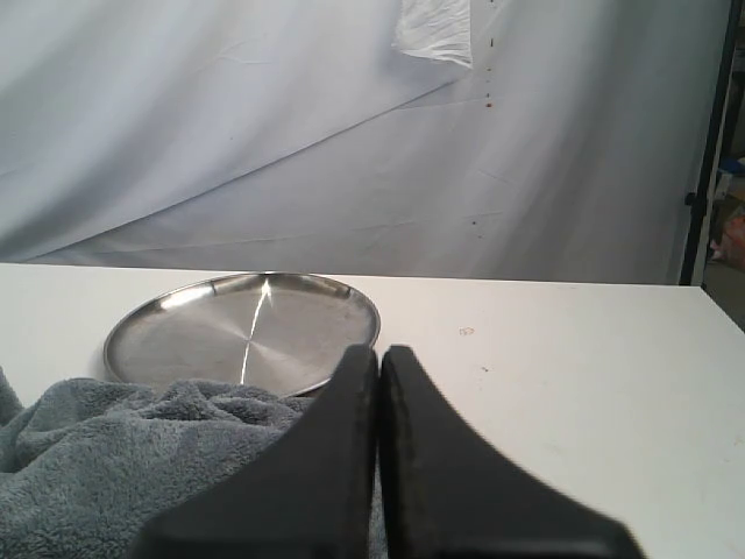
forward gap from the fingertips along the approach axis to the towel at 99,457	143 mm
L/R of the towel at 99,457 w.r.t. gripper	left
